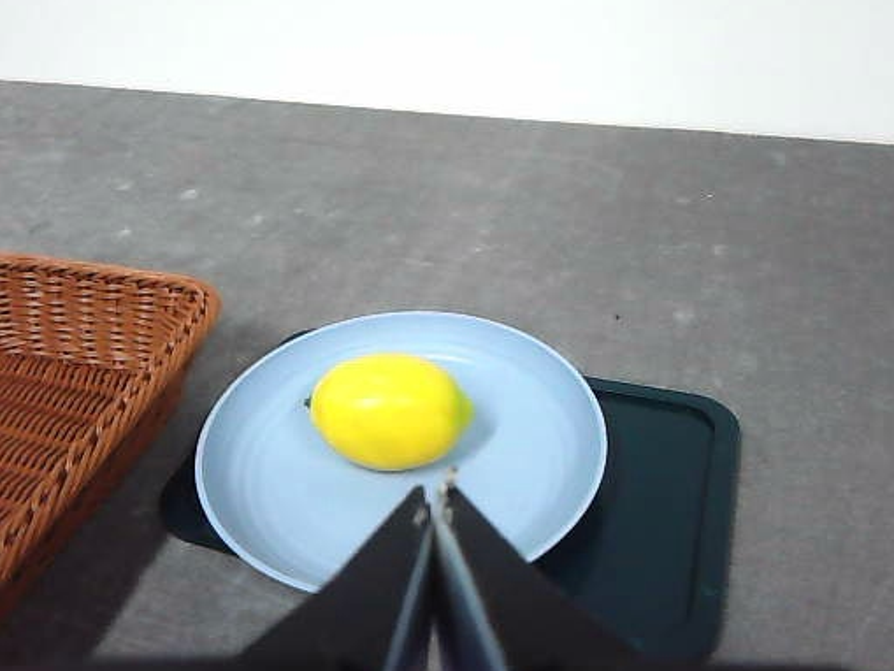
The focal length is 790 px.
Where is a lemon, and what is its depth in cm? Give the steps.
Location: (390, 410)
Edge pixels: (342, 363), (438, 458)
Size in the image = √((438 - 342)² + (458 - 363)²) = 135 px
True size ≈ 6.4 cm
Distance = focal length × true size / size in the image = 790 × 6.4 / 135 = 37.5 cm
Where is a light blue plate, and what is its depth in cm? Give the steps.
Location: (292, 506)
Edge pixels: (195, 472), (602, 416)
Size in the image = √((602 - 195)² + (472 - 416)²) = 411 px
True size ≈ 19.4 cm
Distance = focal length × true size / size in the image = 790 × 19.4 / 411 = 37.3 cm
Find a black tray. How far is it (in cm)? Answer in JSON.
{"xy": [640, 562], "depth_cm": 35.0}
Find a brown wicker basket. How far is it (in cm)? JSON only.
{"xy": [20, 378], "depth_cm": 46.4}
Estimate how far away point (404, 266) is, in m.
0.557
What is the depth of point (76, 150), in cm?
74.0
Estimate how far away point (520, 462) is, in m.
0.391
